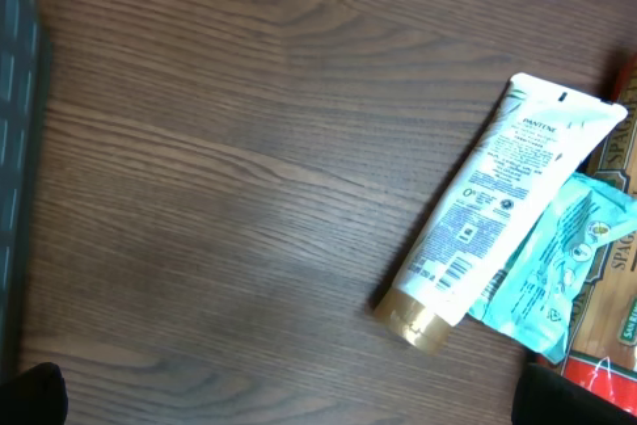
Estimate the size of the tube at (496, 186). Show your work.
Real size ≈ 20.7 cm
Edges: (387, 324), (572, 91)
Size in the image = √((572 − 387)² + (324 − 91)²) = 298 px
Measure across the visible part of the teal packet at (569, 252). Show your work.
Real size ≈ 11.7 cm
Edges: (513, 337), (613, 188)
Size in the image = √((613 − 513)² + (337 − 188)²) = 179 px
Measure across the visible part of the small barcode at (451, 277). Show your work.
Real size ≈ 2.5 cm
Edges: (442, 290), (465, 259)
Size in the image = √((465 − 442)² + (290 − 259)²) = 39 px
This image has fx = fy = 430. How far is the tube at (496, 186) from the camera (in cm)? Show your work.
Distance = focal length × real size / size in the image = 430 × 20.7 / 298 = 29.9 cm
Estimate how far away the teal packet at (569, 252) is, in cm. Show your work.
Distance = focal length × real size / size in the image = 430 × 11.7 / 179 = 28.1 cm
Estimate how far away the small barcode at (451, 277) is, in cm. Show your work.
Distance = focal length × real size / size in the image = 430 × 2.5 / 39 = 27.6 cm
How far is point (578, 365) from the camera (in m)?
0.276
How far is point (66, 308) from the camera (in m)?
0.306
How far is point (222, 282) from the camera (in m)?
0.311
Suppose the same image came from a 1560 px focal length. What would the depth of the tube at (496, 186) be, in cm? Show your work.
Distance = focal length × real size / size in the image = 1560 × 20.7 / 298 = 108.4 cm
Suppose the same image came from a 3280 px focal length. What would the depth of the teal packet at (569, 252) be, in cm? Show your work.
Distance = focal length × real size / size in the image = 3280 × 11.7 / 179 = 214.4 cm
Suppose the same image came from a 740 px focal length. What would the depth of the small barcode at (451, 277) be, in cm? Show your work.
Distance = focal length × real size / size in the image = 740 × 2.5 / 39 = 47.4 cm
